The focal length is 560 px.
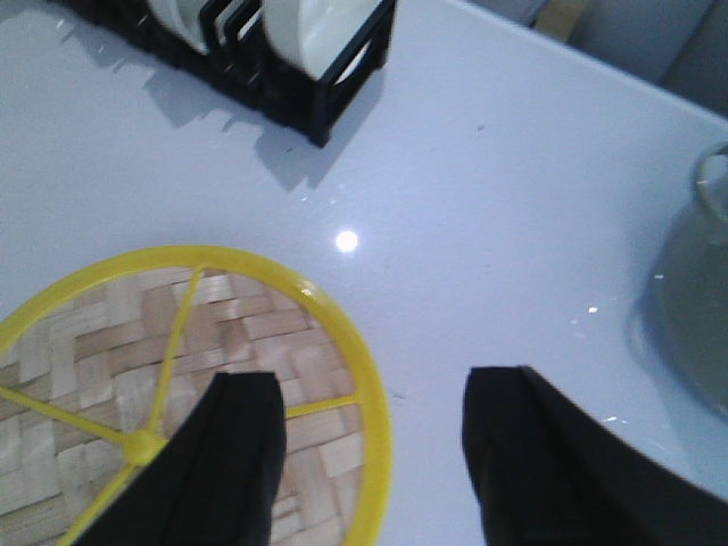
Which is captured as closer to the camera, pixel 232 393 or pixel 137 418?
pixel 232 393

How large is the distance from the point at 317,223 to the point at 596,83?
0.32m

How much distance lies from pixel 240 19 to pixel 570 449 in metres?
0.46

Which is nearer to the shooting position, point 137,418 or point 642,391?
point 137,418

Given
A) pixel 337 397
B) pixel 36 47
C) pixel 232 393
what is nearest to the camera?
pixel 232 393

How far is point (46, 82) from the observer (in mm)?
505

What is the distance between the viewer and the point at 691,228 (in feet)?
1.46

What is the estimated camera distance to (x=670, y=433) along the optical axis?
42.8cm

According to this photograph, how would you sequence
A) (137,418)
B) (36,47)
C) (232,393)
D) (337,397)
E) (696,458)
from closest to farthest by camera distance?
(232,393) → (137,418) → (337,397) → (696,458) → (36,47)

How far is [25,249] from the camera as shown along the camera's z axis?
441mm

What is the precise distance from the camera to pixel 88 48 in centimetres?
52.3

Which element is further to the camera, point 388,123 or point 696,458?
point 388,123

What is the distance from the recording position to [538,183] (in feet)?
1.67

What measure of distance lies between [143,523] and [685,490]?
0.07 metres

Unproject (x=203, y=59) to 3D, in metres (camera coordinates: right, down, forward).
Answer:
(-0.140, -0.177, 0.500)

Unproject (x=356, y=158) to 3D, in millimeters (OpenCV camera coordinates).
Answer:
(-3, -91, 502)

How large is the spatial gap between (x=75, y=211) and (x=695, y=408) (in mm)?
515

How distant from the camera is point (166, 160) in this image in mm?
484

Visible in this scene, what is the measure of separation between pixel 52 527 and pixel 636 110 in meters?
0.57

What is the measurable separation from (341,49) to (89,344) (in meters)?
0.30

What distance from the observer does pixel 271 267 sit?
11.82 inches

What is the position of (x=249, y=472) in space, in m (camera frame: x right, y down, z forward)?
(-0.016, 0.031, 0.082)

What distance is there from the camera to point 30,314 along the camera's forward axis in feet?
0.91
